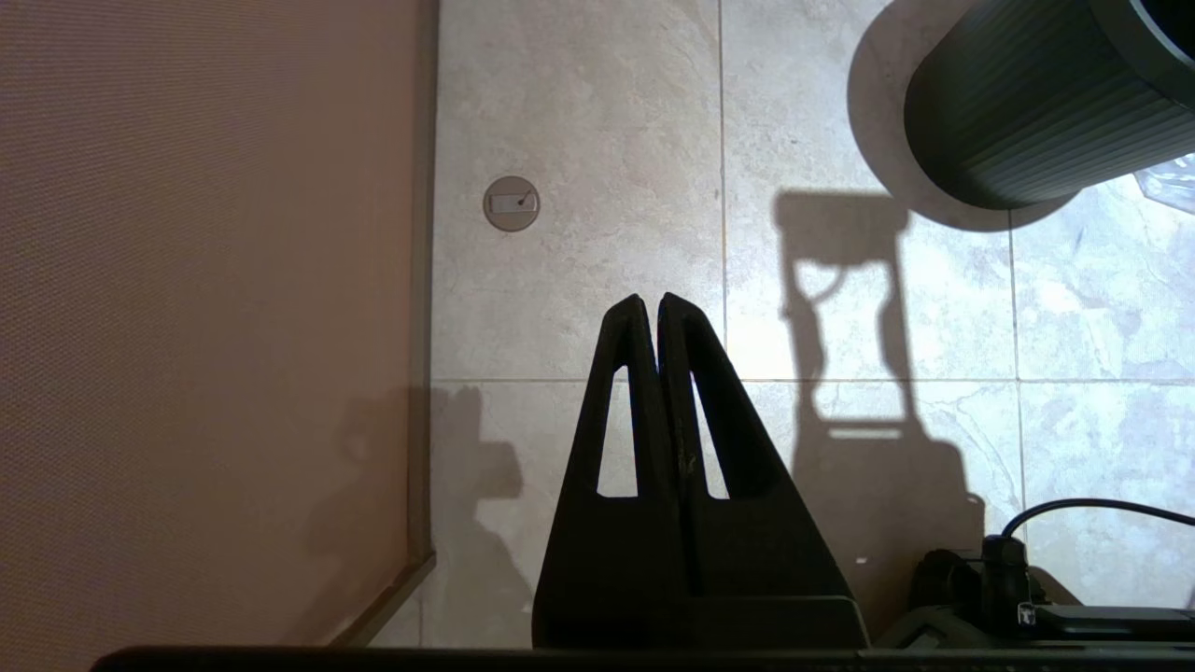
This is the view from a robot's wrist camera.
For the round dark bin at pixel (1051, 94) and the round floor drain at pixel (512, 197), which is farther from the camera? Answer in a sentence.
Comparing the round floor drain at pixel (512, 197) and the round dark bin at pixel (1051, 94), the more distant object is the round floor drain.

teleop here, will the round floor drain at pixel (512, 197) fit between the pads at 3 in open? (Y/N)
Y

